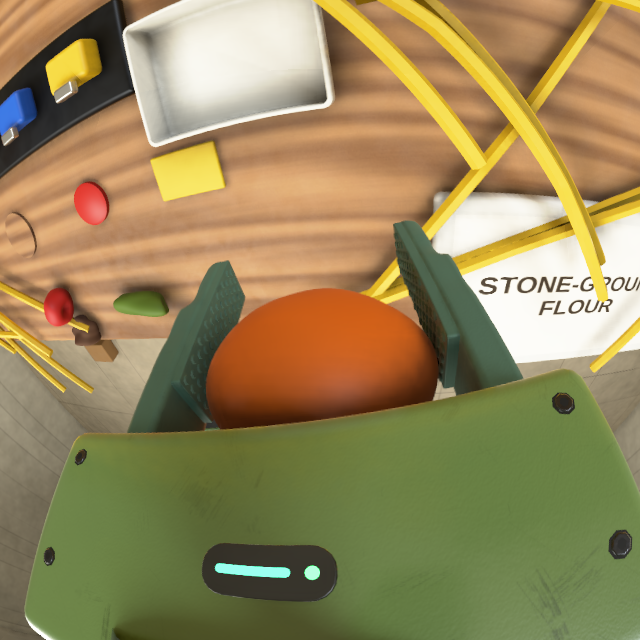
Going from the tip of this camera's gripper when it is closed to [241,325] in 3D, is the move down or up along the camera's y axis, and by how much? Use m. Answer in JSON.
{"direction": "down", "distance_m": 0.031}

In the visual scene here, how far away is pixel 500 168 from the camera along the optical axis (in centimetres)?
30.4

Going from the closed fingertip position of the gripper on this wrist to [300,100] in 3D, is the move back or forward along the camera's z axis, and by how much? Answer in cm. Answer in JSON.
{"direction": "forward", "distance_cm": 13.7}

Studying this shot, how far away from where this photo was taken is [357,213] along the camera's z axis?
0.367m

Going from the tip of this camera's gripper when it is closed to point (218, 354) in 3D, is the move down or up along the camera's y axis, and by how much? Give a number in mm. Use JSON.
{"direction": "down", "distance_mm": 39}

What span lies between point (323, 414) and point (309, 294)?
0.035 m

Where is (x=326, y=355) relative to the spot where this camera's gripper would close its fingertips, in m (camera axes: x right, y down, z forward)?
(0.004, 0.037, -0.077)

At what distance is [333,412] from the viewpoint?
63mm

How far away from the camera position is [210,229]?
0.397 meters

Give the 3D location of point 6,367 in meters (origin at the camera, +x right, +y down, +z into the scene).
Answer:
(-3.411, 0.517, 2.258)

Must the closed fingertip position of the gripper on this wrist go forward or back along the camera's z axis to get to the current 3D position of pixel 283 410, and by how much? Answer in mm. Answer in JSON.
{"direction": "back", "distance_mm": 79}

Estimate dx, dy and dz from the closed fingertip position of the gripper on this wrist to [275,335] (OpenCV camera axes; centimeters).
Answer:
(-0.7, 3.3, -7.1)

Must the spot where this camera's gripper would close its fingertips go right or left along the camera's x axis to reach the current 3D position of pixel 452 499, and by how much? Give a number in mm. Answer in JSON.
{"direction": "right", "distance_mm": 20}

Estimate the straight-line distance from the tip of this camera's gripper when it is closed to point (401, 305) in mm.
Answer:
330

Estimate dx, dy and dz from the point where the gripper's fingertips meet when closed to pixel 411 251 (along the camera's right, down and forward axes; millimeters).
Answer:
(35, 5, -37)

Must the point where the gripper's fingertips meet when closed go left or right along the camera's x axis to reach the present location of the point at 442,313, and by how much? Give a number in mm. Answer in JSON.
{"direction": "right", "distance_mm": 35}

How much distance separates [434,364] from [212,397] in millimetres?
60

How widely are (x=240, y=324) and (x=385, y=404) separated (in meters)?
0.044

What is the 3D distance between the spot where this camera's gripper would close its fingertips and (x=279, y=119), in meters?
0.249

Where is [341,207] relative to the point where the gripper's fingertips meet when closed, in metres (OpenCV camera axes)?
(0.028, -0.105, 0.221)
